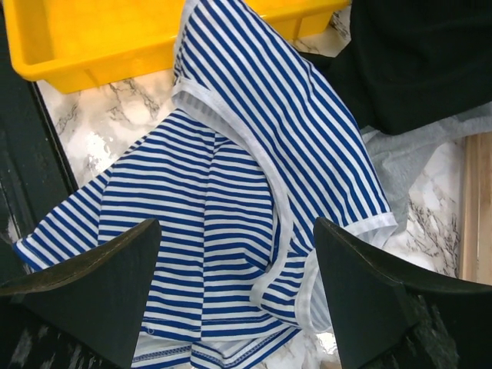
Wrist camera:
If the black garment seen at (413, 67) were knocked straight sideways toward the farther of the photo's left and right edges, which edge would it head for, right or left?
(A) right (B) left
(B)

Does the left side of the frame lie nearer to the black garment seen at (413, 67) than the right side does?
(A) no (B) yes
(A)

